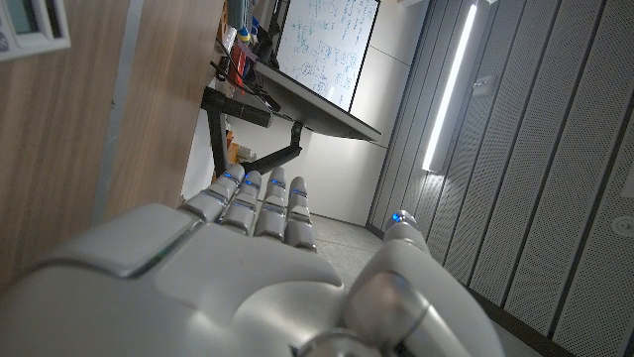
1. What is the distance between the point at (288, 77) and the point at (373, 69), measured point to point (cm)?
Approximately 210.3 cm.
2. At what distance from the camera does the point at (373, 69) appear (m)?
2.317 m, roughly.
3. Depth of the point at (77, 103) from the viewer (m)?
I'd estimate 0.156 m.
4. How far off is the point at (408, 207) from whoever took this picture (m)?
1.986 m.
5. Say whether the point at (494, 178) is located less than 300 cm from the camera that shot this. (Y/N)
Y
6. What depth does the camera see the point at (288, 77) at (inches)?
The point at (288, 77) sits about 21.2 in away.
